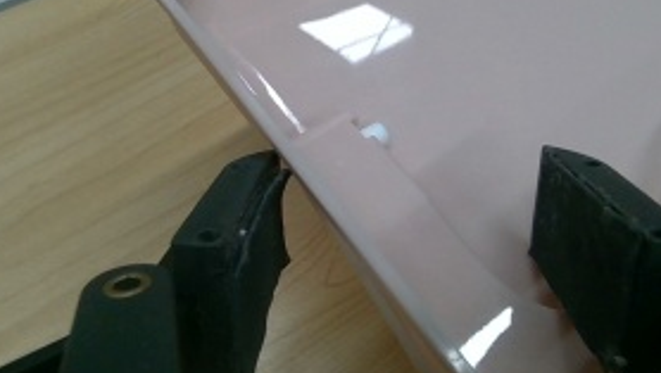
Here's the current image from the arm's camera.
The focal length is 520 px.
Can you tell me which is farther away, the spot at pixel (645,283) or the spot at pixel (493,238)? The spot at pixel (493,238).
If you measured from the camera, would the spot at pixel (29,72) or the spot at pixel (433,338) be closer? The spot at pixel (433,338).
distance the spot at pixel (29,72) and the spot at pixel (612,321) 9 inches.
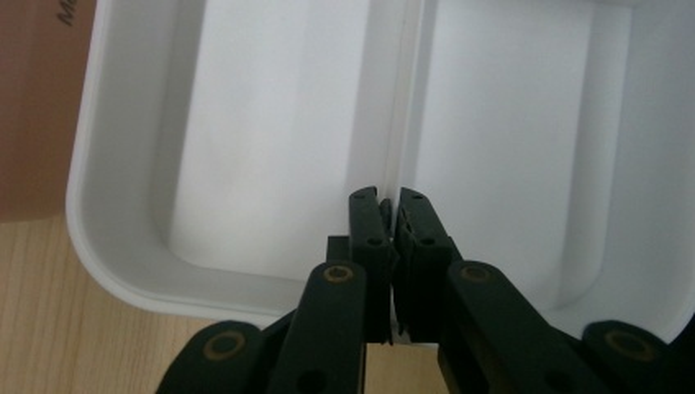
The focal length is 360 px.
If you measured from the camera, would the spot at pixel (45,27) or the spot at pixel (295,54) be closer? The spot at pixel (45,27).
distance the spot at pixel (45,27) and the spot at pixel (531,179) 8 inches.
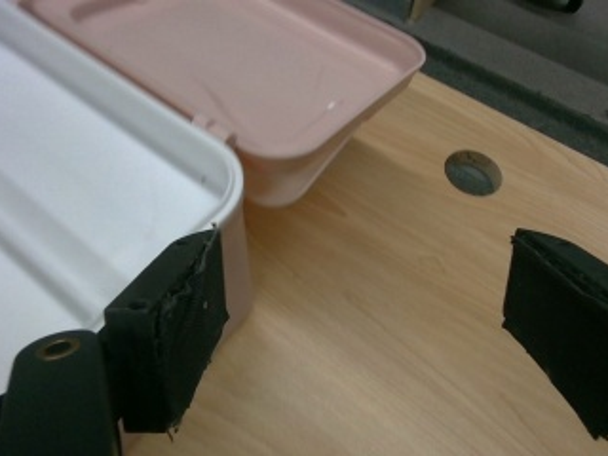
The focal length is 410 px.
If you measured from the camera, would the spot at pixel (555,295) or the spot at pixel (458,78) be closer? The spot at pixel (555,295).
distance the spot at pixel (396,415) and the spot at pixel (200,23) 11 inches.
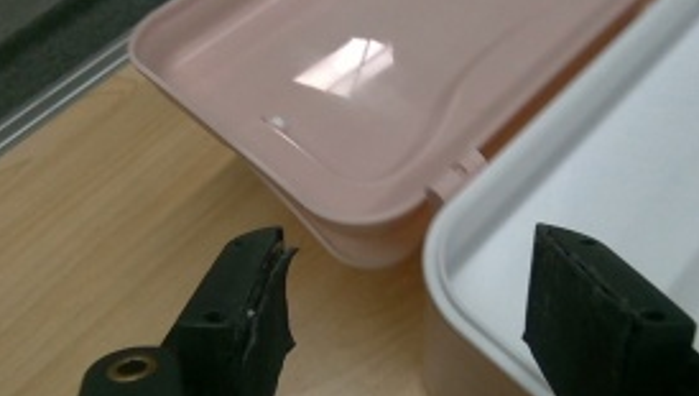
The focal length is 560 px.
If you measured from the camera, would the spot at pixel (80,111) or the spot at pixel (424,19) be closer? The spot at pixel (424,19).
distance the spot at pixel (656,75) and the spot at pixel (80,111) 13 inches.
